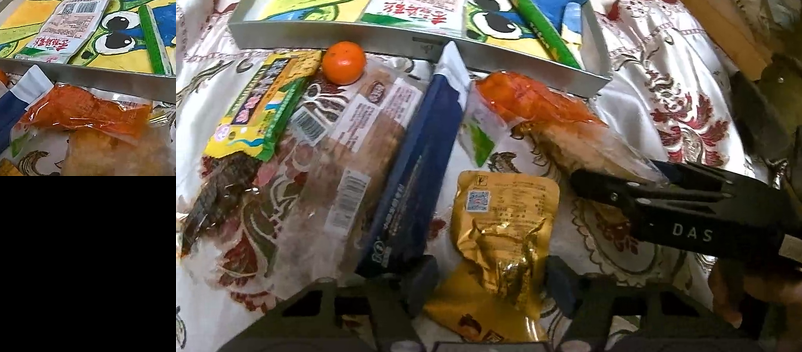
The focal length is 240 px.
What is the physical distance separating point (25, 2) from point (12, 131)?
12.57 inches

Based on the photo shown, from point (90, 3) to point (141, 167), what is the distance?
0.273 meters

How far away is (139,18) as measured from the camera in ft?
0.924

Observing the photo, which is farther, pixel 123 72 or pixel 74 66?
pixel 74 66

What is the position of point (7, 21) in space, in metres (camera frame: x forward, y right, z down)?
(0.429, -0.151, -0.126)

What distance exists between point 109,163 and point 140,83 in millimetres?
96

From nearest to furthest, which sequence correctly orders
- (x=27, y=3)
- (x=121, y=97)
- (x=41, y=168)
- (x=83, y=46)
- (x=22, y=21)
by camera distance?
(x=41, y=168) < (x=121, y=97) < (x=83, y=46) < (x=22, y=21) < (x=27, y=3)

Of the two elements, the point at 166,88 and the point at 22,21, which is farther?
the point at 22,21

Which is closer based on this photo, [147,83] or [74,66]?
[147,83]

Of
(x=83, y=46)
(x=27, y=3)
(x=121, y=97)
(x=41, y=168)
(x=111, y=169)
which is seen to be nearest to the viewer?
(x=111, y=169)

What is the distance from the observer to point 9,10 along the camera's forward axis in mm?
439

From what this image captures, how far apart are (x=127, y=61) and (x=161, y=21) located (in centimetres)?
7.5

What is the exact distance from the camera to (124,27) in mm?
298

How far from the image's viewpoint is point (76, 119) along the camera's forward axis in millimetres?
184

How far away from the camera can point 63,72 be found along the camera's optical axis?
24.5 centimetres

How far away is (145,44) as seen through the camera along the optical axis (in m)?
0.257

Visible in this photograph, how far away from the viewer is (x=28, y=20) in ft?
1.323

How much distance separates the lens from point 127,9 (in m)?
0.323

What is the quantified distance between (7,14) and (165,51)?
32.5 centimetres

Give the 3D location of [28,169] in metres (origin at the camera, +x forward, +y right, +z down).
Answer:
(0.189, -0.050, 0.066)

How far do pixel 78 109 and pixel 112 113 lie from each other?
0.088 feet

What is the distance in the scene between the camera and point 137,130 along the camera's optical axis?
153 millimetres

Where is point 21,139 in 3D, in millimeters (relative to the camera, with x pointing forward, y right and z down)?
(217, -61, 45)
